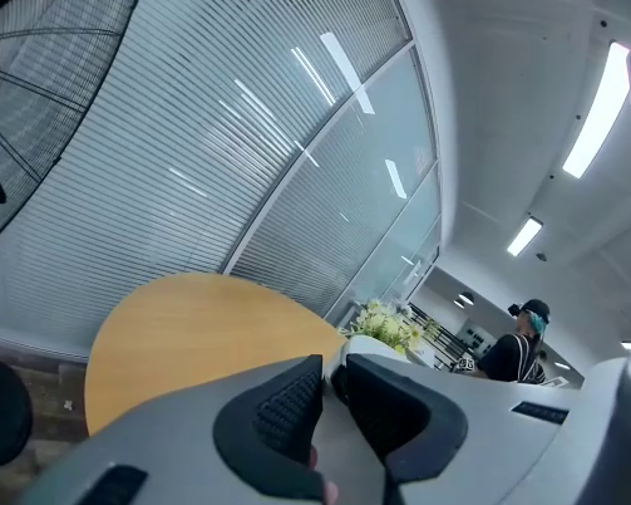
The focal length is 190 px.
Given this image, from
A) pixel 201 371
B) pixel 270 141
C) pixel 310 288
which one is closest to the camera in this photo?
pixel 201 371

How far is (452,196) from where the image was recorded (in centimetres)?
221.8

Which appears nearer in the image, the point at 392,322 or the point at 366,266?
the point at 392,322

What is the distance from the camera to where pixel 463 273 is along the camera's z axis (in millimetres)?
3387

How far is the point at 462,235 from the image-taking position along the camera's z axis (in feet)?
10.83

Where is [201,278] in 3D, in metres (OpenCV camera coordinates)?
(-0.412, 0.088, 0.630)

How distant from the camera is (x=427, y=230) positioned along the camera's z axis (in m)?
2.20

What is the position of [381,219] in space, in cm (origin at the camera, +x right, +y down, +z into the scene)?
(52.0, -26.7, 142.7)

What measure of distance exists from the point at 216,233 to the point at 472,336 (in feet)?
23.71

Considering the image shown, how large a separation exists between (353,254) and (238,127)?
112.6 cm

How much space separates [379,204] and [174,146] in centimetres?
122.1

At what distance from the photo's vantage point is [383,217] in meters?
1.43

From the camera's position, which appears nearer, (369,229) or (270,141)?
(270,141)

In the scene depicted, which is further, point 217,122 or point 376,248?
point 376,248

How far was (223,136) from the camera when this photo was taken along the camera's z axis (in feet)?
1.91

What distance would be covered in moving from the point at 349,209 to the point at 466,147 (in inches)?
75.54

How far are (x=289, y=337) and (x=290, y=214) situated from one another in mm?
569

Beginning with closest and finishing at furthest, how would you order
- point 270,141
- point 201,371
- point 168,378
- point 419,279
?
1. point 168,378
2. point 201,371
3. point 270,141
4. point 419,279

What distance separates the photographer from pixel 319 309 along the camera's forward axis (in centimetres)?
157.7

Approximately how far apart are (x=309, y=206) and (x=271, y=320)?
1.920 ft

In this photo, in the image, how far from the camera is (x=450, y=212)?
2.55 m

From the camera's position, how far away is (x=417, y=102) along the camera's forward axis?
0.96 metres

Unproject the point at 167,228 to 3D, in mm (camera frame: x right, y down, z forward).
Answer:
(-553, -97, 619)
